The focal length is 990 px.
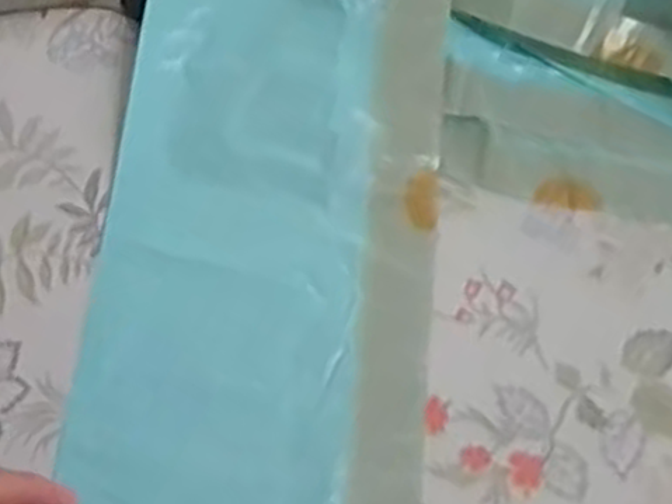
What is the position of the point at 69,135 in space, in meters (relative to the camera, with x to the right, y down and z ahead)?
(-0.128, -0.056, 0.463)

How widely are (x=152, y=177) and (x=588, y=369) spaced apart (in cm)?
20.5

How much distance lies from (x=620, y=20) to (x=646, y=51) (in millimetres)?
18

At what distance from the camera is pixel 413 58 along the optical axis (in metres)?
0.48

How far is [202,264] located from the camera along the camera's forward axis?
1.439ft

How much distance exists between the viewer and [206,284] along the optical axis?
434mm

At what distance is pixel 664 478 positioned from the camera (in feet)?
1.40

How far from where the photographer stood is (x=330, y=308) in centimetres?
44.0

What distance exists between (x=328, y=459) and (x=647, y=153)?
206mm

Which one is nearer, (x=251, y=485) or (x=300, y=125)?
(x=251, y=485)

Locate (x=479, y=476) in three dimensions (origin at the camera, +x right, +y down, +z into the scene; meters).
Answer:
(0.055, 0.089, 0.417)

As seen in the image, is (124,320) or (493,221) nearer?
(124,320)

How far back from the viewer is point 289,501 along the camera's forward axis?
0.41m

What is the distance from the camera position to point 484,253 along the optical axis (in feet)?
1.50

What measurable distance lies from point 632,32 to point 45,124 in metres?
0.28

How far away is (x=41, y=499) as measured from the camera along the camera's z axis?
1.215ft

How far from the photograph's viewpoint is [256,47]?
0.47 meters

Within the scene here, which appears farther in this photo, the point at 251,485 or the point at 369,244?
the point at 369,244

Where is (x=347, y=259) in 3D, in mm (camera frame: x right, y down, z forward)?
(3, 3, 450)

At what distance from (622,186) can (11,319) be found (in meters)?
0.28

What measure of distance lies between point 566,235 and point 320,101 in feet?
0.41
